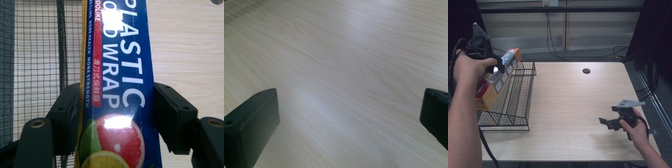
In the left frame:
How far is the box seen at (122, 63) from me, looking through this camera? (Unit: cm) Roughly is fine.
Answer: 10 cm.
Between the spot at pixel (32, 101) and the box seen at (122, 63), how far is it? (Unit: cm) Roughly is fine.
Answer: 32 cm.
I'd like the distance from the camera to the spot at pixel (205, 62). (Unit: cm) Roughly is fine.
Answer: 45 cm.
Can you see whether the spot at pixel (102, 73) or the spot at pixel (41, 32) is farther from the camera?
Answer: The spot at pixel (41, 32).
